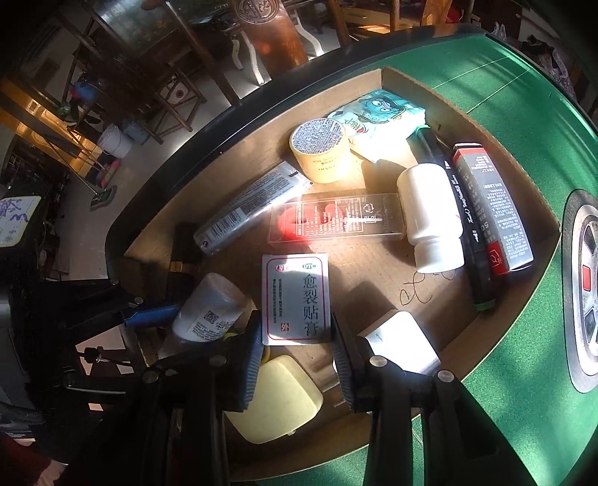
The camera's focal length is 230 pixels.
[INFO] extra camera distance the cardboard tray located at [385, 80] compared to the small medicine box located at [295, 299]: 1.7 inches
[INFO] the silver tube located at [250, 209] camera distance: 6.4 inches
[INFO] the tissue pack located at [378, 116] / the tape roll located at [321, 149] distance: 2.6 inches
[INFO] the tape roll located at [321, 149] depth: 5.3 inches
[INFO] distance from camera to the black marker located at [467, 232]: 4.6 inches
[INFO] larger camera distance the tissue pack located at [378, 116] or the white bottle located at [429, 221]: The tissue pack
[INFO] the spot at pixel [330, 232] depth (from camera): 5.7 inches
